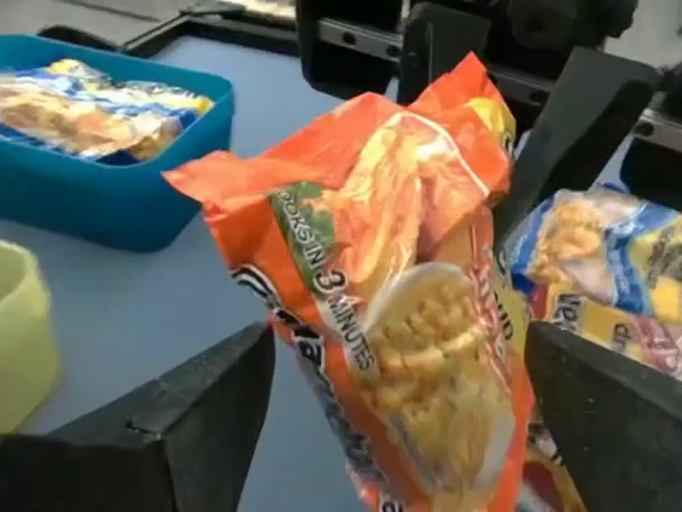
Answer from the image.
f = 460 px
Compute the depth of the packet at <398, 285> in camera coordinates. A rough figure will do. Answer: 3 inches
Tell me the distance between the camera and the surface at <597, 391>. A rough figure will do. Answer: 3 inches
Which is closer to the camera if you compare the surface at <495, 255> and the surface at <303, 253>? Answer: The surface at <303, 253>
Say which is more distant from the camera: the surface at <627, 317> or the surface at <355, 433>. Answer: The surface at <627, 317>
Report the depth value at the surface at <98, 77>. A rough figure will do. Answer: 13 inches
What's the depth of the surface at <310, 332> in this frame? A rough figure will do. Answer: 3 inches
